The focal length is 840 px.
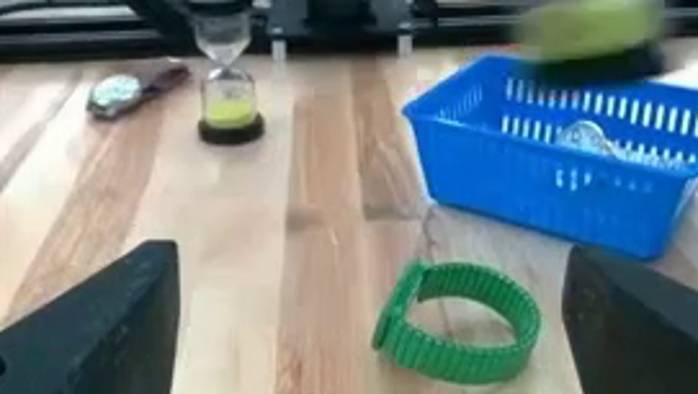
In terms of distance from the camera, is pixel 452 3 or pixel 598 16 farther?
pixel 452 3

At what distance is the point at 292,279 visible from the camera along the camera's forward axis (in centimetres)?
42.1

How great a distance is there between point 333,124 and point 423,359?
0.898ft

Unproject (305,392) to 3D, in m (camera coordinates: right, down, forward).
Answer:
(-0.019, 0.080, 0.350)

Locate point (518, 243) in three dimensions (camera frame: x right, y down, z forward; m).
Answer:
(0.088, 0.024, 0.447)

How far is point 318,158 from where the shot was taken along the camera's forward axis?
0.541m

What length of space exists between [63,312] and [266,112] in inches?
20.89

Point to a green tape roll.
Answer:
(457, 320)

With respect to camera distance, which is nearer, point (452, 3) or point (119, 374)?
point (119, 374)

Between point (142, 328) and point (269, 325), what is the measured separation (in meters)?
0.306

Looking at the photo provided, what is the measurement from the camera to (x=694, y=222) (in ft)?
1.519

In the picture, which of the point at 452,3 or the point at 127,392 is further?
the point at 452,3

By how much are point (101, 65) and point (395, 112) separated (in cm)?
27.2

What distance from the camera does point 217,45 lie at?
54.6 centimetres

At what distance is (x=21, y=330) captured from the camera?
7.8 centimetres

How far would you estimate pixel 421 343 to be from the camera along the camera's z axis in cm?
33.9

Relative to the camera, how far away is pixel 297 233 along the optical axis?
460 millimetres

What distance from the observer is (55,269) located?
429 millimetres
